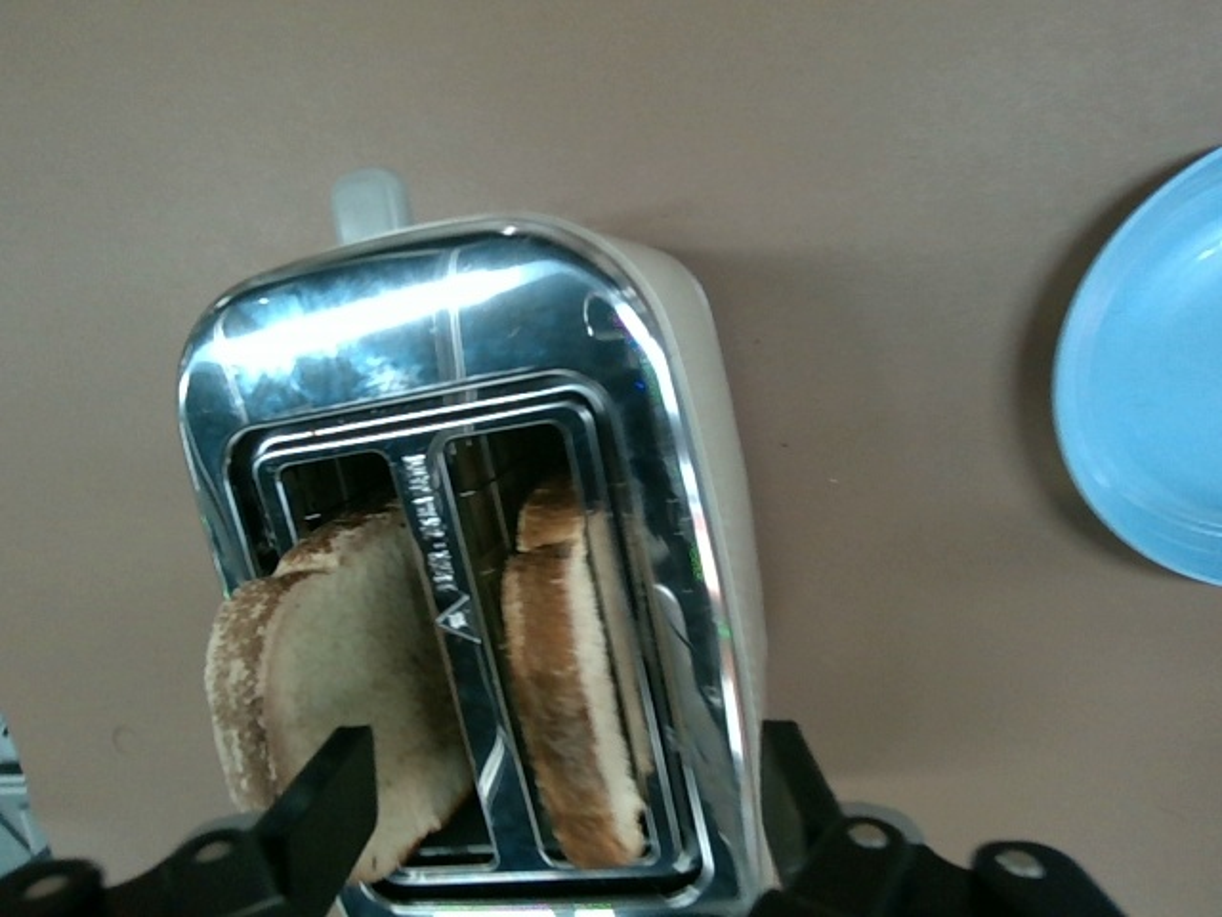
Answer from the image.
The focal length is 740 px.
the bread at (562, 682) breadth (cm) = 2.6
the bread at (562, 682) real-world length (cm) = 10.0
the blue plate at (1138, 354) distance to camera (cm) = 32.2
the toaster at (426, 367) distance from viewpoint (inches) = 7.8
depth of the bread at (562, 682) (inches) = 7.2
